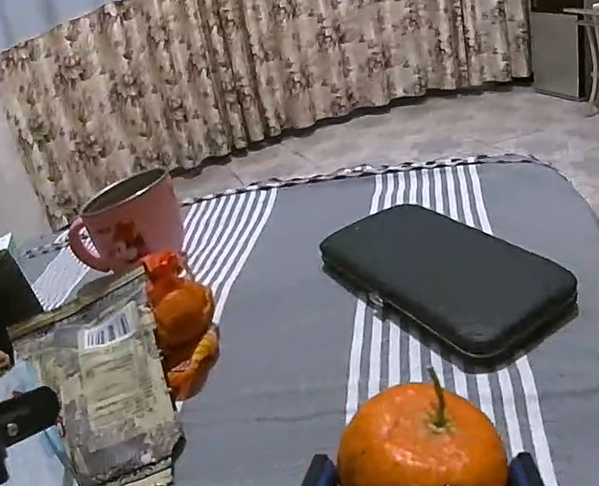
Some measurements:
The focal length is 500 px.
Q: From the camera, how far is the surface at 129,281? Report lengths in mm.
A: 274 mm
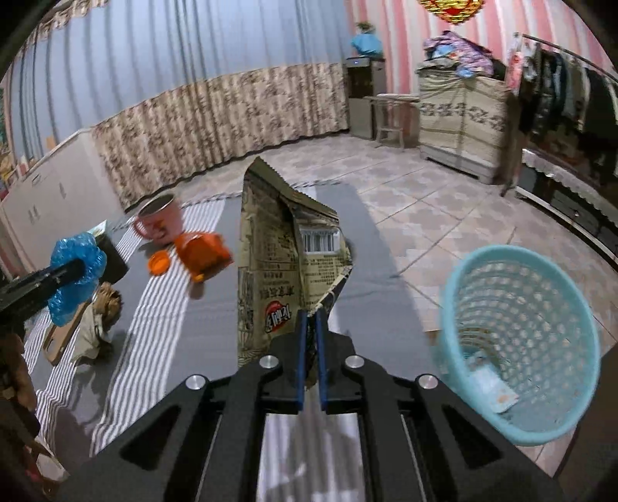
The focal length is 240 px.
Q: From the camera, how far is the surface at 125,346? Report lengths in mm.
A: 206 mm
